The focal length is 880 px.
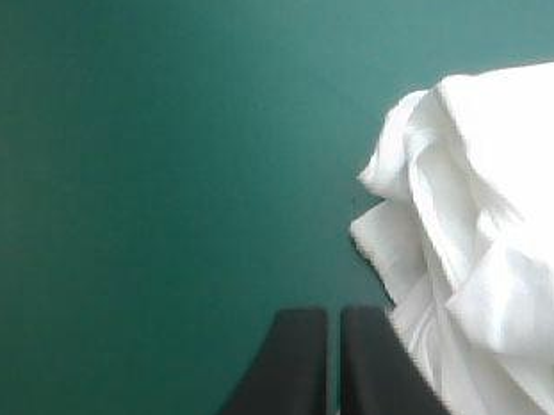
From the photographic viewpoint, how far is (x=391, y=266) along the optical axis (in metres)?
0.372

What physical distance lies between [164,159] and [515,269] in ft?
0.527

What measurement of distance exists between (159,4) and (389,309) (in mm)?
181

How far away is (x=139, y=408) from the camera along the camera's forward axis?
0.372 m

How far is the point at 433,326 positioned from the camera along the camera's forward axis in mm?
365

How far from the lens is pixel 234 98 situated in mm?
402

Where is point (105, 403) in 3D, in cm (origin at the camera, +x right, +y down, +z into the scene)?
(-6.9, 8.0, 37.5)

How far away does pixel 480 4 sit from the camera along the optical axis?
39.7cm

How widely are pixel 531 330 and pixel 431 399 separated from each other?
0.904 ft

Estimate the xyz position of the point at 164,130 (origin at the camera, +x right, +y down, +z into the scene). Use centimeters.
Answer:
(-5.1, -3.5, 40.3)

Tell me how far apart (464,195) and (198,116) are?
0.125 m

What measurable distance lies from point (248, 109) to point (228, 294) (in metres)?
0.084

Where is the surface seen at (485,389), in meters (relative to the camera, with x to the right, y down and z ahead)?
(0.083, 0.072, 0.356)

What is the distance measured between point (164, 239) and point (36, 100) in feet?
0.306

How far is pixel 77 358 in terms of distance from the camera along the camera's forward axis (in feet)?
1.252

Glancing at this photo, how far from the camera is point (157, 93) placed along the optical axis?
0.408 meters

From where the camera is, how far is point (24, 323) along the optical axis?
15.31 inches

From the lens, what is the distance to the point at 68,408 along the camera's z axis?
377 mm
